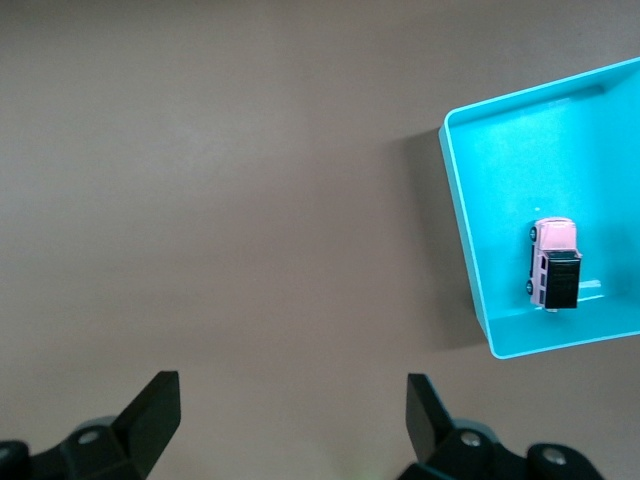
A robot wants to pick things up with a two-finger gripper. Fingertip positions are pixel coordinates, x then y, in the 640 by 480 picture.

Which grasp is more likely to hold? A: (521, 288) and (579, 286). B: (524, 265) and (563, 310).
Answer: A

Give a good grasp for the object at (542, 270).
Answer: [[522, 263], [582, 267]]

